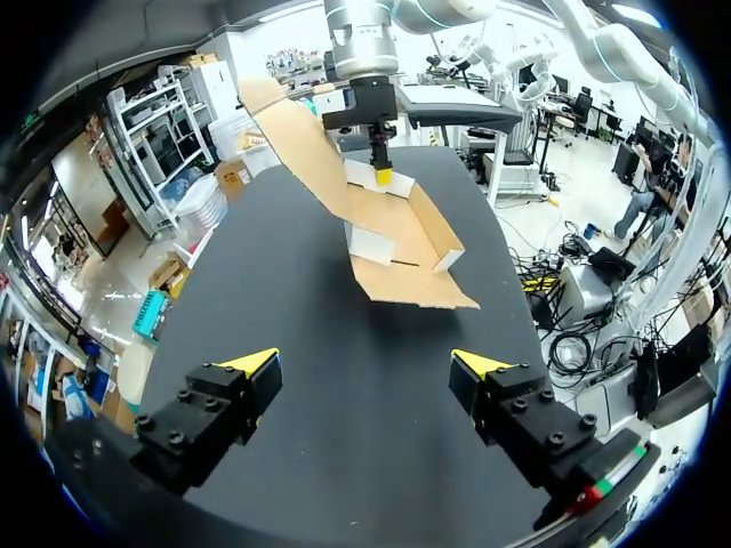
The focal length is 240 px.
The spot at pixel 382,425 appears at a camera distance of 9.2 in.
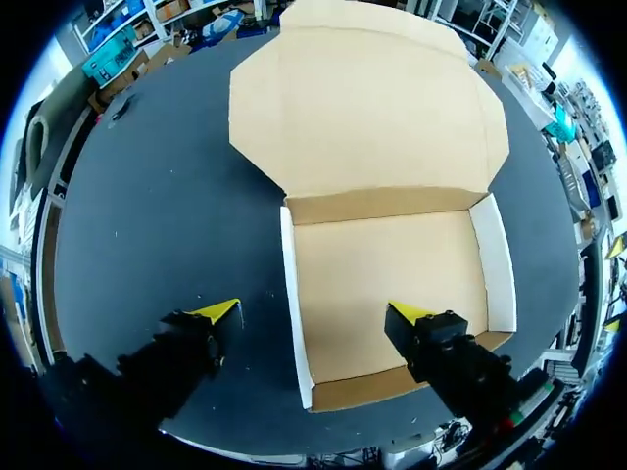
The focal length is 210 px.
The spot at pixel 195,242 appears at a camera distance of 6.5 in.
